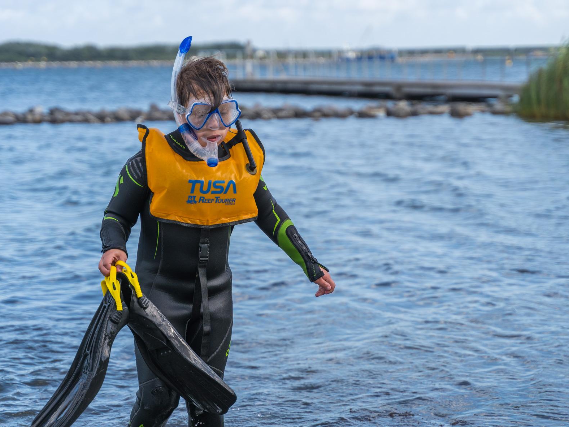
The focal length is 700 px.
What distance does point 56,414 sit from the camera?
2930mm

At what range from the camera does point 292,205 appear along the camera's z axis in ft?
41.3

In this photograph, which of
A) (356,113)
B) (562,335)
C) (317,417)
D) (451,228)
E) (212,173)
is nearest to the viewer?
(212,173)

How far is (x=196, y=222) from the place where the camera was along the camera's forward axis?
3.32 m

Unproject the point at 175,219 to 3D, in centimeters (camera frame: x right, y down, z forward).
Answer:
(-51, 3, 328)

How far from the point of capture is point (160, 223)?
10.9ft

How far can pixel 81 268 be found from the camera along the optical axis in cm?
869

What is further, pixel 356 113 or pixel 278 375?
pixel 356 113

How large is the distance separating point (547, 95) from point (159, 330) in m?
23.5

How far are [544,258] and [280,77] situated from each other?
42.4m

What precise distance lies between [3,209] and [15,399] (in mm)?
8323

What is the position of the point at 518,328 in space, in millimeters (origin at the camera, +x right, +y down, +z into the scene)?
(2058, 1006, 6151)

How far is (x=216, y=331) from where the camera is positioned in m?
3.42

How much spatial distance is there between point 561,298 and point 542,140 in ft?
45.5

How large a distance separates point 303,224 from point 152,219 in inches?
304

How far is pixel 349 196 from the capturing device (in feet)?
44.2

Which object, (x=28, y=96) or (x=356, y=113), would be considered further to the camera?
(x=28, y=96)

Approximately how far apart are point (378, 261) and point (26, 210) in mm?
7021

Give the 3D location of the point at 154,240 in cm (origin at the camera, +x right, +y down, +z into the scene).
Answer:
(-62, 13, 337)

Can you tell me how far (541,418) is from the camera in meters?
4.42

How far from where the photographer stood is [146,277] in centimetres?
340

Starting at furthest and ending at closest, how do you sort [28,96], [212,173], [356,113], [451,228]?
[28,96] → [356,113] → [451,228] → [212,173]
